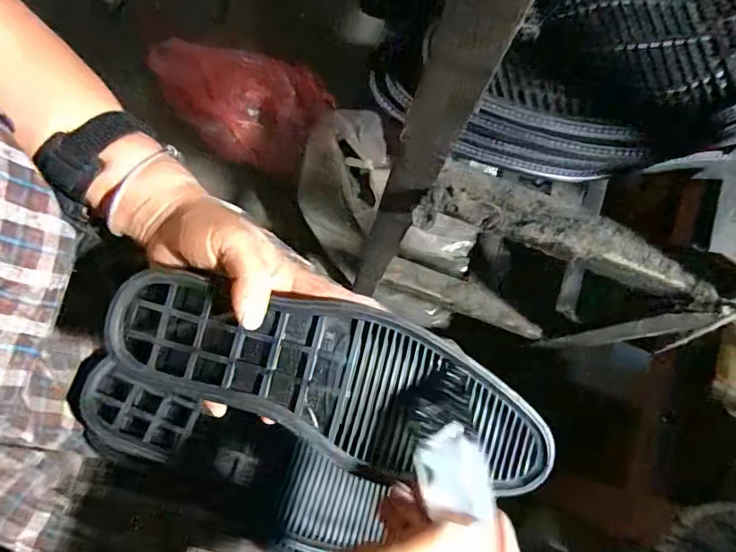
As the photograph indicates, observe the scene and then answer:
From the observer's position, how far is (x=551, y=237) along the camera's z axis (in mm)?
291

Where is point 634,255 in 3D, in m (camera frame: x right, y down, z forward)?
(0.158, -0.012, 0.298)

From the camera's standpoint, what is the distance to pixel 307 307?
302 mm

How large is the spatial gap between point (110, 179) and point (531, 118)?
26.3 centimetres

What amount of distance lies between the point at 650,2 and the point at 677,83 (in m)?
0.047

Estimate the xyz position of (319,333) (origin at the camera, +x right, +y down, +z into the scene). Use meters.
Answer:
(-0.030, 0.035, 0.308)

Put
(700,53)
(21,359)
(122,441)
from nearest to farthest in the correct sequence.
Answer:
(700,53) → (21,359) → (122,441)

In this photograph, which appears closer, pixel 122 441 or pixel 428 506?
pixel 428 506

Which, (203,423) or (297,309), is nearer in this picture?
(297,309)

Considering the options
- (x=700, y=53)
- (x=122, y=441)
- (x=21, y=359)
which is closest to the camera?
(x=700, y=53)

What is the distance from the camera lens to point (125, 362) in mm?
300

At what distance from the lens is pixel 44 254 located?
27.7 centimetres

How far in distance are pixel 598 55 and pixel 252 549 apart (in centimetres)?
39.2

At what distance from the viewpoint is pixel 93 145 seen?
0.321 metres

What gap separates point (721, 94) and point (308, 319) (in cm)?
24.9

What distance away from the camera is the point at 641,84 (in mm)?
259

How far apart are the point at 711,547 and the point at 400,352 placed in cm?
23.4

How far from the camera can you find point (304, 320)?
1.011 feet

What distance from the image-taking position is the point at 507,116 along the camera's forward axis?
0.262 metres

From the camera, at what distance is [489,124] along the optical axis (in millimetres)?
269

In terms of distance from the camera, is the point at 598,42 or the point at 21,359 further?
the point at 21,359

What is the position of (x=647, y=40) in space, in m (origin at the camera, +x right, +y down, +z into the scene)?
(0.145, -0.122, 0.260)

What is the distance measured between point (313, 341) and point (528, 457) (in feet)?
0.499
